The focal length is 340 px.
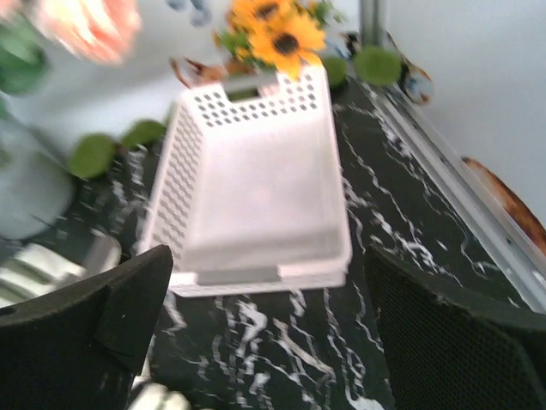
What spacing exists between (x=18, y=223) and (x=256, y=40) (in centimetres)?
43.1

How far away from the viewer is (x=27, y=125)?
1.711 ft

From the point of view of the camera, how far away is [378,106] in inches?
19.92

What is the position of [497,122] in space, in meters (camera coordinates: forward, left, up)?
(0.374, -0.252, 0.092)

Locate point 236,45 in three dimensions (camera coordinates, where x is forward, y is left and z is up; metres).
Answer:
(0.441, 0.048, 0.209)

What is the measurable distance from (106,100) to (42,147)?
0.120 m

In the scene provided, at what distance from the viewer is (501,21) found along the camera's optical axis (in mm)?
321

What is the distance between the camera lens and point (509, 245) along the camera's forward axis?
1.238ft

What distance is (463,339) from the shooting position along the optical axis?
7.2 centimetres

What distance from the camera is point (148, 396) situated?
13.00 inches

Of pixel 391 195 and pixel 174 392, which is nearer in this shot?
pixel 174 392

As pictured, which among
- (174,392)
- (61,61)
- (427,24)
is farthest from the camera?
(61,61)

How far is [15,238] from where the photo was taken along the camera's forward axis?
1.686ft

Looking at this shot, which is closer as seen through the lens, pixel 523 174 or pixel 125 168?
pixel 523 174

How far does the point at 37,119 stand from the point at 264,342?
0.485m

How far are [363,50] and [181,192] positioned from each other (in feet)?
1.236

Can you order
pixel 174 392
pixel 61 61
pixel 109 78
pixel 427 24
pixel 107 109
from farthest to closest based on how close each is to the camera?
pixel 107 109
pixel 109 78
pixel 61 61
pixel 427 24
pixel 174 392

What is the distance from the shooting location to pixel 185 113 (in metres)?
0.482

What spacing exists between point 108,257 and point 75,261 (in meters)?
0.068

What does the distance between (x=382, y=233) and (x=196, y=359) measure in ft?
0.815

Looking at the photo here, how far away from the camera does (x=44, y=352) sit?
0.213 ft

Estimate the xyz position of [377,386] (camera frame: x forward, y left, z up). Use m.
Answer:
(0.306, -0.096, -0.167)

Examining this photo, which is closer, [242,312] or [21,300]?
[242,312]
